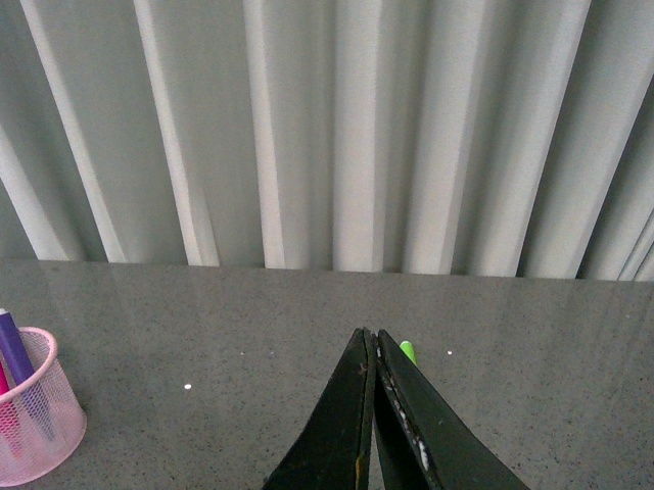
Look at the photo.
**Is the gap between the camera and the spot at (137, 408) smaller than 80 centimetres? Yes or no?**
Yes.

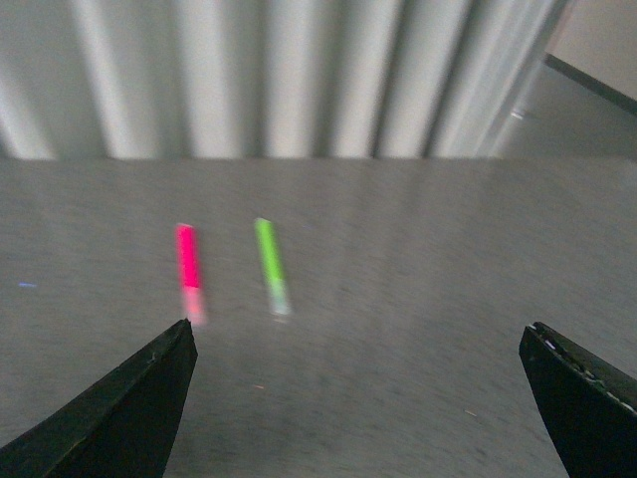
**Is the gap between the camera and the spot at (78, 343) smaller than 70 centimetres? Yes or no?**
Yes.

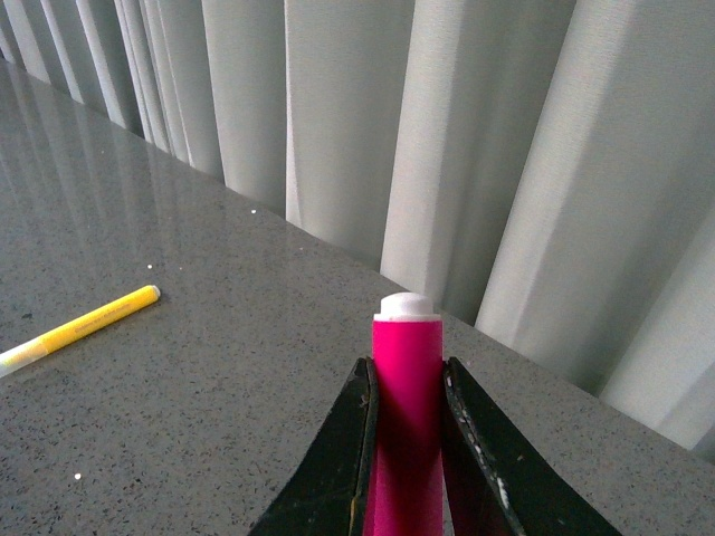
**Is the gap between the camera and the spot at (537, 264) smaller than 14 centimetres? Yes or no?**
No.

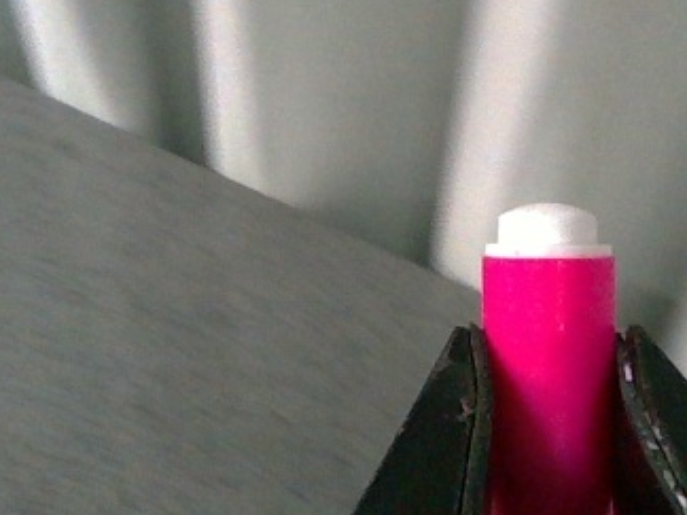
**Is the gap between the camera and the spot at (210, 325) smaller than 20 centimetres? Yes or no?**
No.

